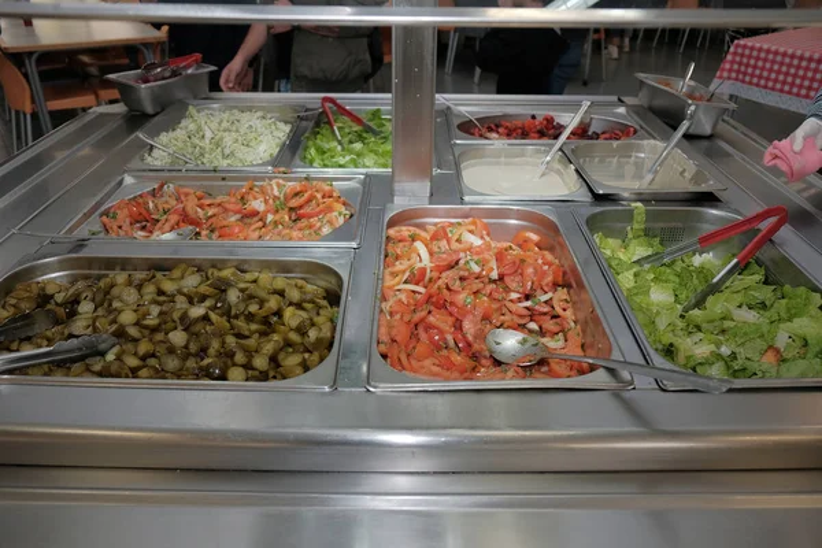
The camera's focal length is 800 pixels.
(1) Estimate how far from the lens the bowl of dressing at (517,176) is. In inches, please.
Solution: About 62.2 inches.
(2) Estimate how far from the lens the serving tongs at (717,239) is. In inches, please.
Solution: About 48.9 inches.
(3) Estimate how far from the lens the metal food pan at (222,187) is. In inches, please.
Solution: About 58.8 inches.
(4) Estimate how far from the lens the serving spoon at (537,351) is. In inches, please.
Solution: About 41.8 inches.
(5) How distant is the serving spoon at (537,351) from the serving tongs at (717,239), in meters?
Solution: Looks like 0.389 meters.
